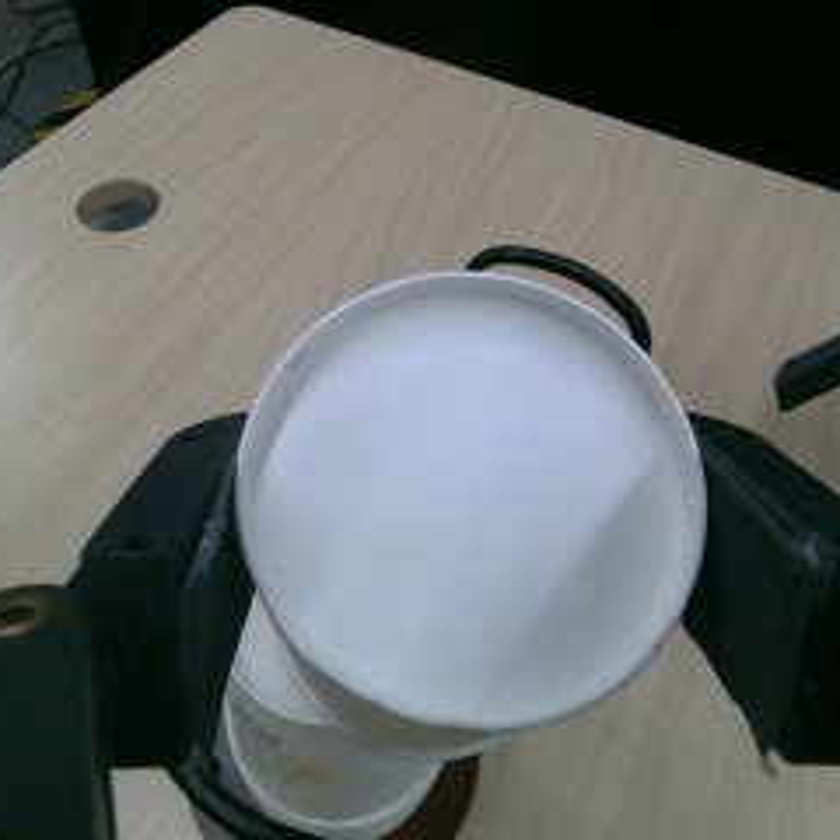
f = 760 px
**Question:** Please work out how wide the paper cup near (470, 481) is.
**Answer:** around 5 cm

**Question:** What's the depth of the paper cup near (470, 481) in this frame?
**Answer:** around 8 cm

